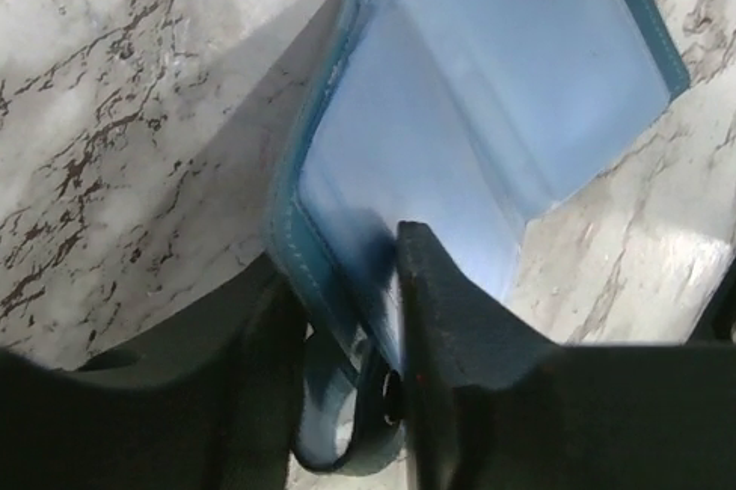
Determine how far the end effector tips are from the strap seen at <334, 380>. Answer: ~1.3 inches
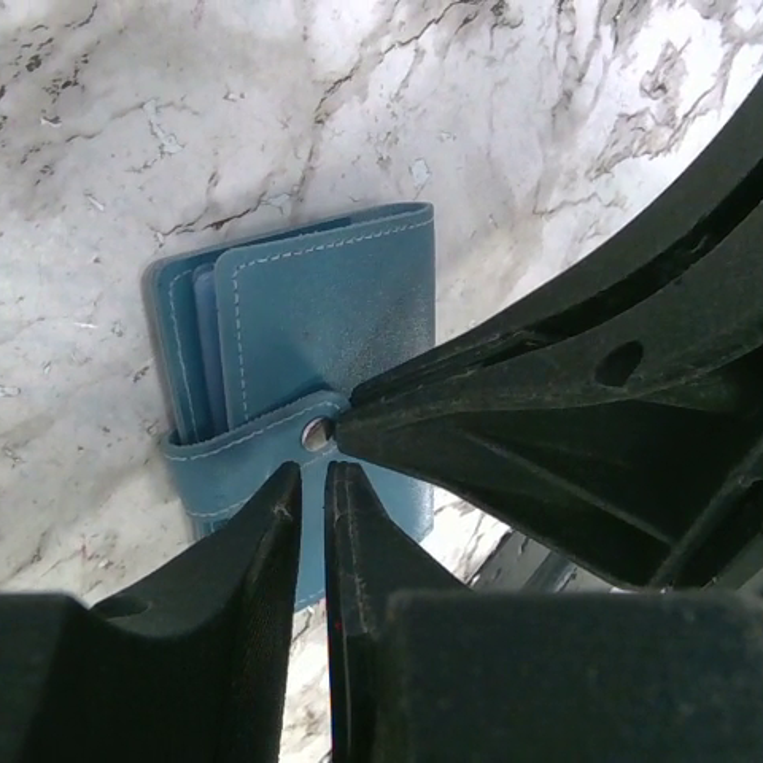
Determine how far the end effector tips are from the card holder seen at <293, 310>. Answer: ~1.5 inches
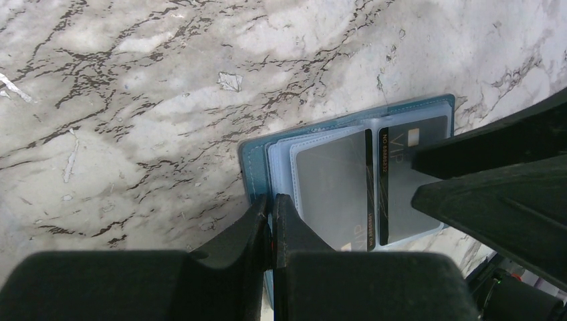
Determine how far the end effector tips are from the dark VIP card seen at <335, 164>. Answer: ~1.7 inches
